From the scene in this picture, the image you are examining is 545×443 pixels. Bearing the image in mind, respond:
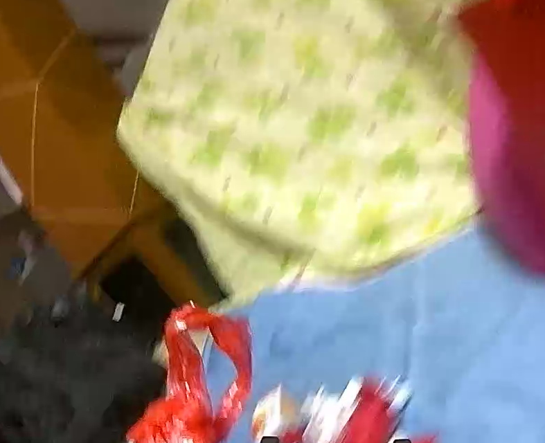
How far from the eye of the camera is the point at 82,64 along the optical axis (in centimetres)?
139.4

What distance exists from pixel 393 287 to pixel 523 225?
0.31 metres

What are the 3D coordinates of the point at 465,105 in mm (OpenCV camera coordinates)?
(414, -284, 872)

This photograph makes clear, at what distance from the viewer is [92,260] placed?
1.34m

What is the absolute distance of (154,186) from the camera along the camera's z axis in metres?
1.38

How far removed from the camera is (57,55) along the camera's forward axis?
1.32 meters

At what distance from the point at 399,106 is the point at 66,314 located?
1.12 meters

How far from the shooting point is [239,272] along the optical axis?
4.435ft

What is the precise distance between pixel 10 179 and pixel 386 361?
1.46 metres

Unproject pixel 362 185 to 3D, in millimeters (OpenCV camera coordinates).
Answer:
(223, -96, 1063)

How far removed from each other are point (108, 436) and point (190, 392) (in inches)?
27.34

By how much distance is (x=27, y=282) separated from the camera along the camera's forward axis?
4135mm

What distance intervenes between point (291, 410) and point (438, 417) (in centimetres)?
24.6

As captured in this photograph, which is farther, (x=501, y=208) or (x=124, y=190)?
(x=124, y=190)

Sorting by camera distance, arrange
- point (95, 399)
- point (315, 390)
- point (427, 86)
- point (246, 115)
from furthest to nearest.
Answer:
point (246, 115) → point (427, 86) → point (95, 399) → point (315, 390)

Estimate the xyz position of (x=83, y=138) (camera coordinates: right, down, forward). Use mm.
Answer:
(-592, -290, 1243)

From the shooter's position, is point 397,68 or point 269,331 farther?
point 397,68

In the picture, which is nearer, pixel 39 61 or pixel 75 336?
pixel 75 336

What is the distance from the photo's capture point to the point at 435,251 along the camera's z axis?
2.526 ft

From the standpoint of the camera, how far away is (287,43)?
110.6 centimetres

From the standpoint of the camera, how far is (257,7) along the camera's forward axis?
43.68 inches

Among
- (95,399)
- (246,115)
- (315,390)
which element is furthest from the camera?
(246,115)

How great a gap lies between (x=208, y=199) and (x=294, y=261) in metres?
0.31
